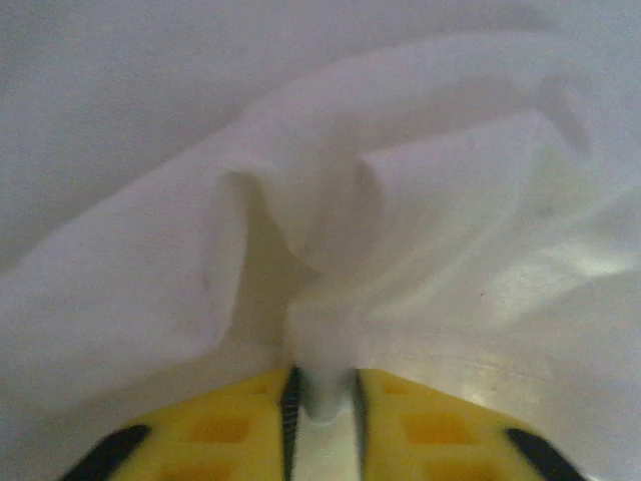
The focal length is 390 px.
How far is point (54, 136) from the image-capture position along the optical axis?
0.245 ft

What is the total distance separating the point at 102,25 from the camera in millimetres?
70

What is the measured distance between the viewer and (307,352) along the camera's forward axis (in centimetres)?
9.4

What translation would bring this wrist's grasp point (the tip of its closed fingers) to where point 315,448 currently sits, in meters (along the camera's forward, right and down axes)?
(0.006, -0.002, 0.024)

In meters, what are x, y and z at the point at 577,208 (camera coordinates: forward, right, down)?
(0.098, 0.064, -0.008)

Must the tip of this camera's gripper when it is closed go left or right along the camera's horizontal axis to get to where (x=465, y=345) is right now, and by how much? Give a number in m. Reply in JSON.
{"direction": "right", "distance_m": 0.039}

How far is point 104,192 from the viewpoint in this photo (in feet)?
0.262

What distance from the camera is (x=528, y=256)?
10.1 cm

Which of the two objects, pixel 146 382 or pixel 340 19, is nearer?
pixel 340 19

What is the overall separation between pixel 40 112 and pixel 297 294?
0.206ft

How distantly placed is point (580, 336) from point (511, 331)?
0.080 feet

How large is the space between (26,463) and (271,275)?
0.081 metres

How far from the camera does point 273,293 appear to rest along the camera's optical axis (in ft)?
0.304

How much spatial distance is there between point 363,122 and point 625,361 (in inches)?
4.46

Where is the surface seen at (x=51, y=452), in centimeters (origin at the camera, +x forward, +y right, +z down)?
(10.0, -6.9, 5.4)

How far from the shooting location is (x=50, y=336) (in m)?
0.086

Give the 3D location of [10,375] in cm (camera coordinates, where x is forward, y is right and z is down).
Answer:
(9.0, -7.2, 3.1)

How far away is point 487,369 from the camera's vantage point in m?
0.112

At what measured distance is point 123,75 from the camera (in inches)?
2.88

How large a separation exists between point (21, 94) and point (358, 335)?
8.5 centimetres

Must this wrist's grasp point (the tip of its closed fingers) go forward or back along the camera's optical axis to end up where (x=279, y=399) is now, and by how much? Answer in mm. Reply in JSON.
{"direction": "back", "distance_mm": 22}

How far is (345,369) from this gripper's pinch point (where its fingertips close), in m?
0.005
